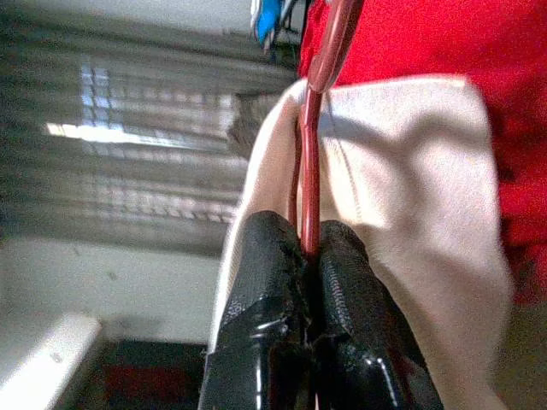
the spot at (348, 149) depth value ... 0.118 meters.
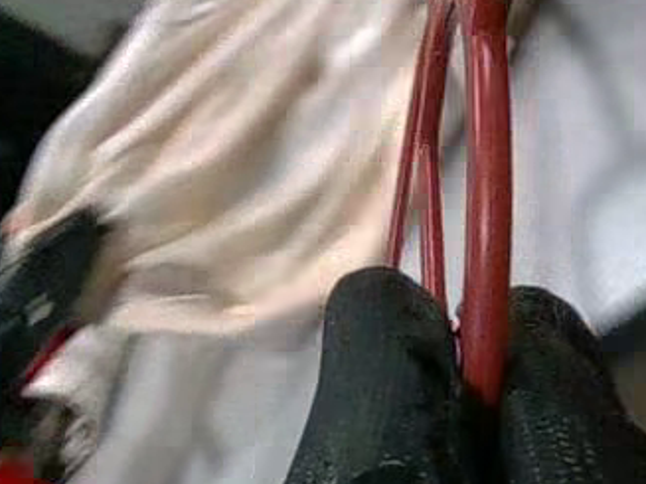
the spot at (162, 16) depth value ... 0.320 meters.
